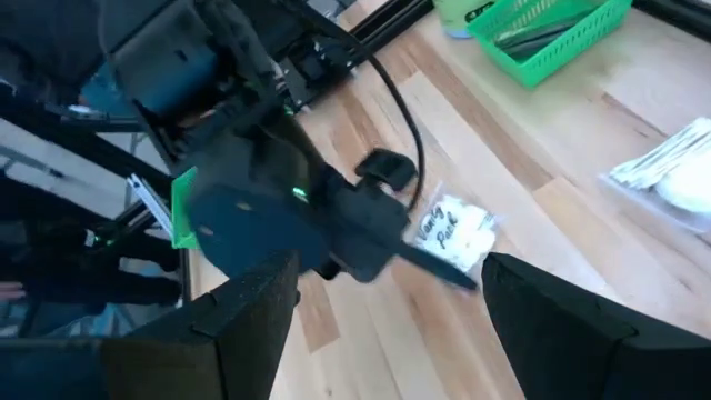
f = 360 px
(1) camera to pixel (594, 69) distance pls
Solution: 41 cm.
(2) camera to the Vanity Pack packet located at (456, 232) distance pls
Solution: 40 cm.
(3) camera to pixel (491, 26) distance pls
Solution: 46 cm.
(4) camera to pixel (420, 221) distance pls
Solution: 43 cm.
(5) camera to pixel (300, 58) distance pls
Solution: 60 cm.
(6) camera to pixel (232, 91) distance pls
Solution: 20 cm.
